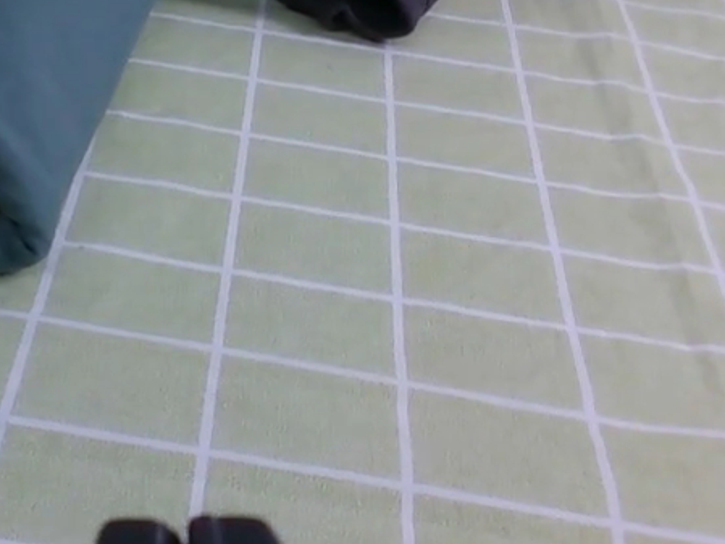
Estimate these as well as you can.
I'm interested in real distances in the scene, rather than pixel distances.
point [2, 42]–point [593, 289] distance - 19 cm
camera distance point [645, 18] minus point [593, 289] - 18 cm
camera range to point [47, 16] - 44 cm
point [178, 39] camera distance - 54 cm
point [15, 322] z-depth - 38 cm
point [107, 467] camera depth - 35 cm
